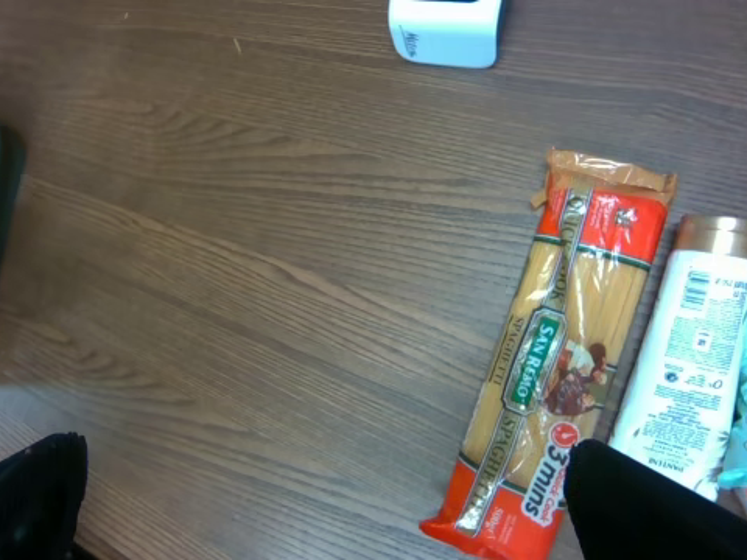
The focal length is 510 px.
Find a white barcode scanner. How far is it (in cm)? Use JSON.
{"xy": [444, 30], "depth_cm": 40.2}
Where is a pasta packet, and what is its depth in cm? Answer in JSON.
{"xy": [606, 196], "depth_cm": 35.8}
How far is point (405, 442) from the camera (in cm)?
42.9
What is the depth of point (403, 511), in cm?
42.4
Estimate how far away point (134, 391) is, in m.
0.542
